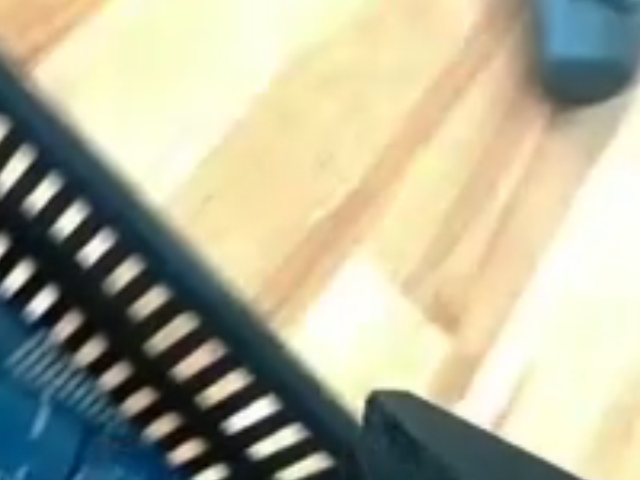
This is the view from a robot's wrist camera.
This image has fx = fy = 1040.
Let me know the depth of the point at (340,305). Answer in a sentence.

The point at (340,305) lies at roughly 26.8 cm from the camera.

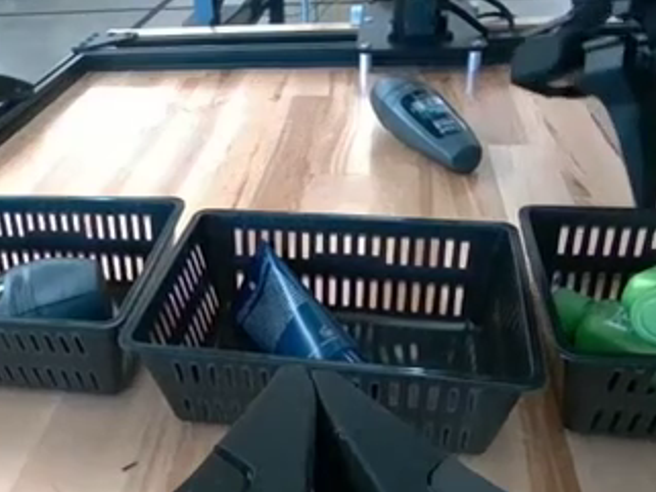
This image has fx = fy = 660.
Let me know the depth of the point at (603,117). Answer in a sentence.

The point at (603,117) lies at roughly 59.1 cm from the camera.

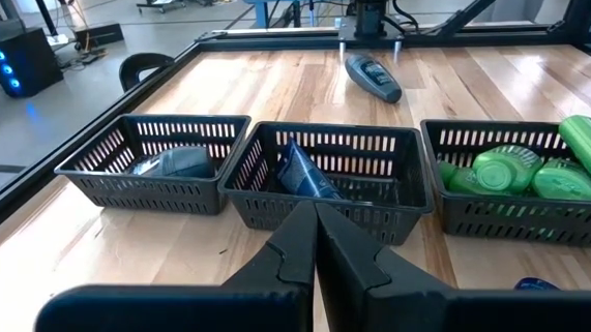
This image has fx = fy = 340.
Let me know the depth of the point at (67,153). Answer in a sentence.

The point at (67,153) lies at roughly 39.0 cm from the camera.

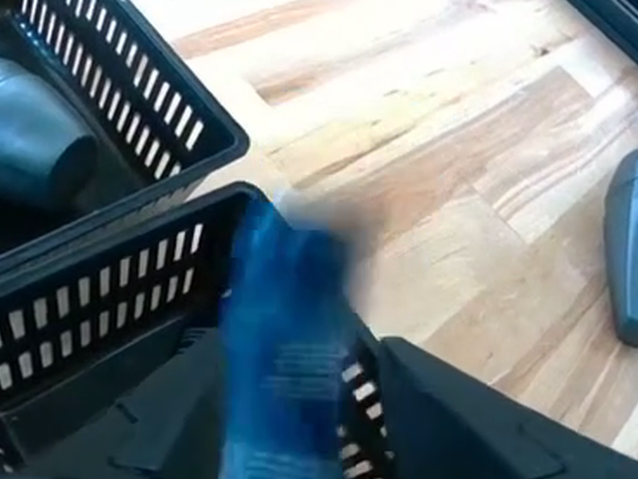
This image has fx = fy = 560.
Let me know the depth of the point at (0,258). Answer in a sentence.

The point at (0,258) lies at roughly 14.0 cm from the camera.

